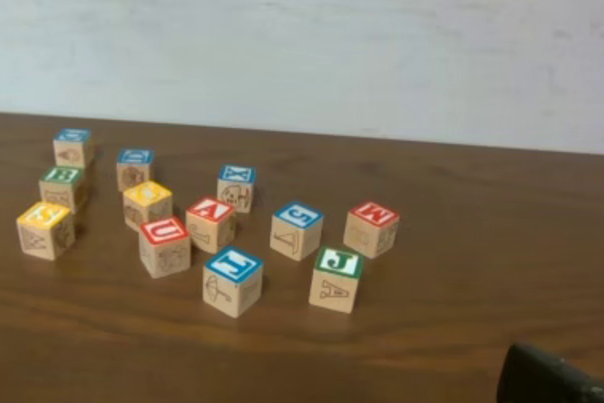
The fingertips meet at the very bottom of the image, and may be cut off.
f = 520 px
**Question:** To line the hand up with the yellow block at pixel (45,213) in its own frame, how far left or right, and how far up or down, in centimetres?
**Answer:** Shift 13.8 centimetres left and 9.4 centimetres down.

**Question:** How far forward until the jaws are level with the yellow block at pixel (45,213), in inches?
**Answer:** That'd be 11.1 inches.

